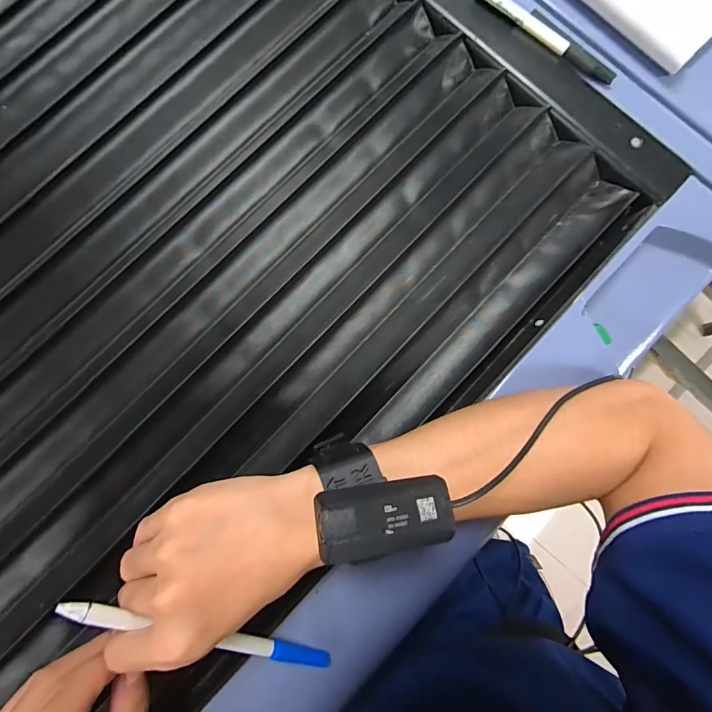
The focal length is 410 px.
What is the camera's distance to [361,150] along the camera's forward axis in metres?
0.338

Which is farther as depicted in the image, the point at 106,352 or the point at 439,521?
the point at 106,352

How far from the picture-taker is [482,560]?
18.78 inches

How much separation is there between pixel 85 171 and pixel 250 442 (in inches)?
10.28

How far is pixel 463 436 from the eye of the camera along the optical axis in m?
0.253

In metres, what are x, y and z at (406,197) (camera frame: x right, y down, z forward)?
(0.042, -0.131, 0.337)

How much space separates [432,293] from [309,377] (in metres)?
0.119

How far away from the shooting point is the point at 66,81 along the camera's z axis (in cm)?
35.4

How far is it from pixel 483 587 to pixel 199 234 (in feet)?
1.520

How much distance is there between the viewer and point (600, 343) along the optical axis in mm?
319

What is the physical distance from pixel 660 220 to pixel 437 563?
1.039ft

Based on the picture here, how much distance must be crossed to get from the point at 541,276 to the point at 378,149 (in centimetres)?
17.2

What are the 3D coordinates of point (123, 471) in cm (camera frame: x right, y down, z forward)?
(-17.4, 8.6, 30.5)

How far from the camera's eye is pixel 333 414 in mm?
301

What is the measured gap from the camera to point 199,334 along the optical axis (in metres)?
0.330

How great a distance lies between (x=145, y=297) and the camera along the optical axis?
1.075ft

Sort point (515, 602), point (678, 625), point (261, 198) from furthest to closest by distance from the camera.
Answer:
1. point (515, 602)
2. point (261, 198)
3. point (678, 625)

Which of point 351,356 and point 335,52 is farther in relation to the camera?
point 335,52

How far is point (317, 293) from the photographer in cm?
33.2

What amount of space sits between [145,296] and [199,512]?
19.1cm

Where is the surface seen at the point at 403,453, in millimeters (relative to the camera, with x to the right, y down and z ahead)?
(29, 59, 247)

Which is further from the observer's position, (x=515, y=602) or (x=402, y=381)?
(x=515, y=602)

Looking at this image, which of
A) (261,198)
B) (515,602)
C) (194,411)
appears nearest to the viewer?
(194,411)
